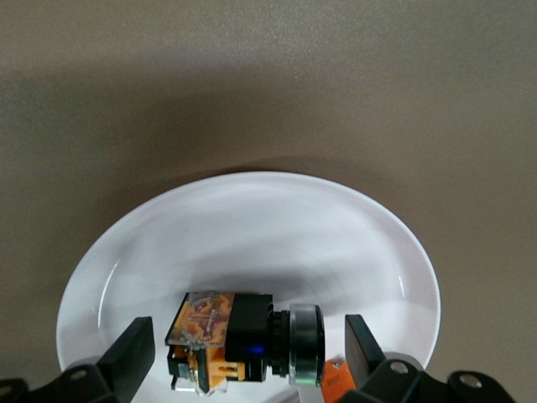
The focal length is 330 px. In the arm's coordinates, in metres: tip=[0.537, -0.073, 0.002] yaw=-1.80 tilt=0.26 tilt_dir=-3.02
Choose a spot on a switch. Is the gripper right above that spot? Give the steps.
Switch: pixel (240, 337)
Spot straight below the gripper: (248, 321)
Gap right in the image ≈ -0.005 m
Gap up in the image ≈ 0.011 m (measured parallel to the ground, though from here the point appears below the landing spot)
Image right, in the arm's axes = (cos(yaw), sin(yaw)) = (cos(-1.80), sin(-1.80)) = (-0.227, -0.974)
Image up, in the arm's axes = (-sin(yaw), cos(yaw)) = (0.974, -0.227)
Move = gap right · image right + gap up · image up = -0.005 · (-0.227, -0.974) + 0.011 · (0.974, -0.227) = (0.012, 0.002) m
Goal = tip + move = (0.537, -0.073) + (0.012, 0.002) = (0.549, -0.071) m
Distance to move = √(0.012² + 0.002²) = 0.012 m
Lined up (within 0.02 m)? 0.012 < 0.02, so yes
